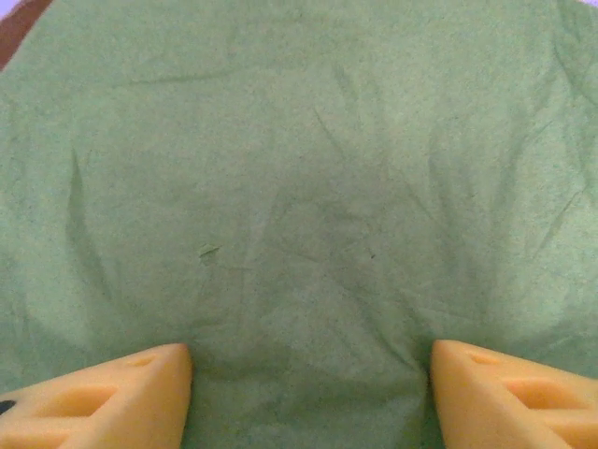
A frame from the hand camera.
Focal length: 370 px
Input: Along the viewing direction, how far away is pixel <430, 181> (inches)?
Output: 3.4 inches.
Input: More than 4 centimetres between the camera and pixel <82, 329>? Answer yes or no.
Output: Yes.
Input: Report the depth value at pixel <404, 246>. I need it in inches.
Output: 3.3 inches.
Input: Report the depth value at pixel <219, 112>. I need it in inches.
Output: 3.6 inches.
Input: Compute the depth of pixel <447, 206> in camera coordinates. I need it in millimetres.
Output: 86 millimetres.
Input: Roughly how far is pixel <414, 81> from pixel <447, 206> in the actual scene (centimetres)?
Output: 3.2 centimetres.
